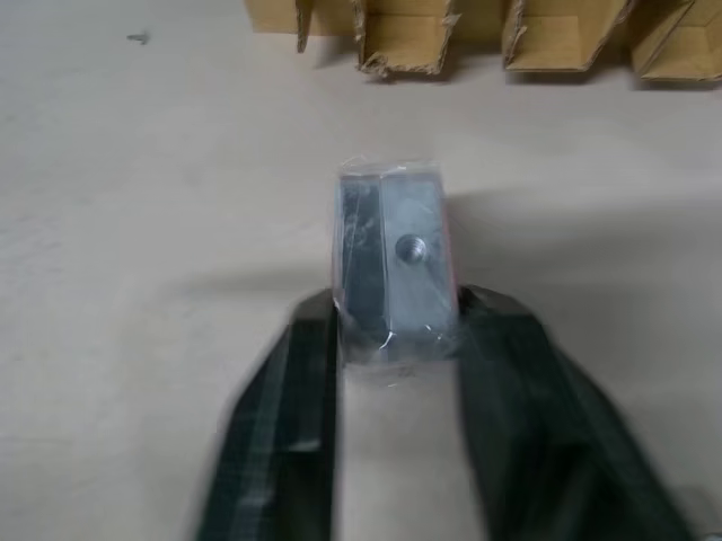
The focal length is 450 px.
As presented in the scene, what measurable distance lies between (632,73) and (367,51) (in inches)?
3.68

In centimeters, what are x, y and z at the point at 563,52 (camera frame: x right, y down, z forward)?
(6.4, -6.8, 13.7)

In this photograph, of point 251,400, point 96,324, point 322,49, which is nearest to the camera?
point 251,400

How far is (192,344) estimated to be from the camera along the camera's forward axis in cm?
12.6

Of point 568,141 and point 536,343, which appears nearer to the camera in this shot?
point 536,343

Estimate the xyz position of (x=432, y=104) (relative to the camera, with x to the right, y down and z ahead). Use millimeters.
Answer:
(26, -57, 152)

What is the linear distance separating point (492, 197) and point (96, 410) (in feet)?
0.422

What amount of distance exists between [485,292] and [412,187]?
2.7cm

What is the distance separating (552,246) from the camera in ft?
0.425

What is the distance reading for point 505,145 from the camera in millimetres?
144

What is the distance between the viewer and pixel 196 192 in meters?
0.143

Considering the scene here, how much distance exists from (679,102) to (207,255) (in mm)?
163

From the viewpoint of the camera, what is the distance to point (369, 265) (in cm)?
8.8

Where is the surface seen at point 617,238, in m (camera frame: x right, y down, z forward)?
(0.077, -0.009, 0.130)

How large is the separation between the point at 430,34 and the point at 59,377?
0.497ft

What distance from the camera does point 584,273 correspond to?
12.6 centimetres

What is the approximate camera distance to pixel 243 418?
0.207ft

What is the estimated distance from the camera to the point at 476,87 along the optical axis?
0.154 m

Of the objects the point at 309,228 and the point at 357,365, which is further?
the point at 309,228

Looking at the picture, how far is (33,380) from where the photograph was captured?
124mm

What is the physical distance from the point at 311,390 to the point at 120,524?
0.270ft

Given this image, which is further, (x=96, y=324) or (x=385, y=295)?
(x=96, y=324)

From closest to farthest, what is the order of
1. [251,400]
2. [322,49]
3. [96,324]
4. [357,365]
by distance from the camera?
[251,400], [357,365], [96,324], [322,49]
